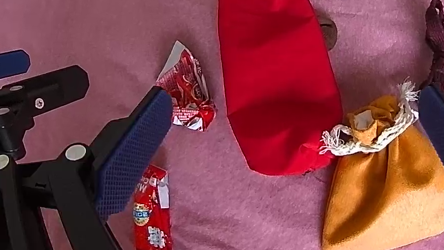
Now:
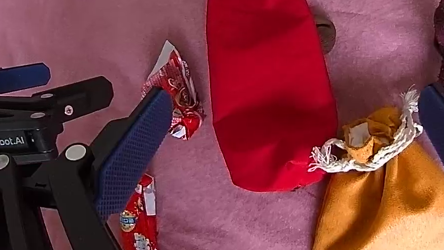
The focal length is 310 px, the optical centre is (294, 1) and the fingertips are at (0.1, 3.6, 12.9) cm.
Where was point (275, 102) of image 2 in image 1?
[285, 95]
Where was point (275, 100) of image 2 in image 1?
[285, 93]
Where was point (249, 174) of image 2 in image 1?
[265, 159]
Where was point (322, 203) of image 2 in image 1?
[330, 186]
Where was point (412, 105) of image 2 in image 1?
[408, 95]
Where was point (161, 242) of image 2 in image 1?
[174, 235]
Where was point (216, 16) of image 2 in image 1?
[227, 17]
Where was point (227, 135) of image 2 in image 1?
[242, 125]
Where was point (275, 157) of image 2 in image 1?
[289, 142]
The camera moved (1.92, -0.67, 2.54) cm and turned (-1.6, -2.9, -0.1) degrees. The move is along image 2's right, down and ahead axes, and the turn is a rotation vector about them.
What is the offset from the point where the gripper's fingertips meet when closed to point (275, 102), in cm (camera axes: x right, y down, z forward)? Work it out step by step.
In image 1: (285, 95)
Lens distortion: small
With the camera's turn undone = (285, 95) rotated by (1.6, 2.9, 0.1) degrees = (301, 86)
Disparity in x = 301 − 275 = 26 px
Pixels from centre = 301 − 294 = 7 px
Depth = (focal length × move right − pixels from centre × move ahead) ÷ disparity = (310 × 1.92 − 7 × 2.54) ÷ 26 = (595.2 − 17.78) ÷ 26 = 577.42 ÷ 26 = 22.2 cm
Right of the camera ≈ -1.4 cm
Down from the camera ≈ 7.5 cm
From the fingertips = (right, down, depth) − fingertips = (-1.4, 7.5, 22.2) − (0.1, 3.6, 12.9) = (-1.5, 3.9, 9.3) cm
Between the fingers? no
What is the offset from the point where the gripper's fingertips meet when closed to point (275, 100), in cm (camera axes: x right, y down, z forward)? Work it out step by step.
In image 1: (285, 93)
Lens distortion: small
With the camera's turn undone = (285, 93) rotated by (1.6, 2.9, 0.1) degrees = (301, 84)
Disparity in x = 301 − 275 = 26 px
Pixels from centre = 301 − 294 = 7 px
Depth = (focal length × move right − pixels from centre × move ahead) ÷ disparity = (310 × 1.92 − 7 × 2.54) ÷ 26 = (595.2 − 17.78) ÷ 26 = 577.42 ÷ 26 = 22.2 cm
Right of the camera ≈ -1.3 cm
Down from the camera ≈ 7.3 cm
From the fingertips = (right, down, depth) − fingertips = (-1.3, 7.3, 22.2) − (0.1, 3.6, 12.9) = (-1.4, 3.7, 9.3) cm
Between the fingers? no
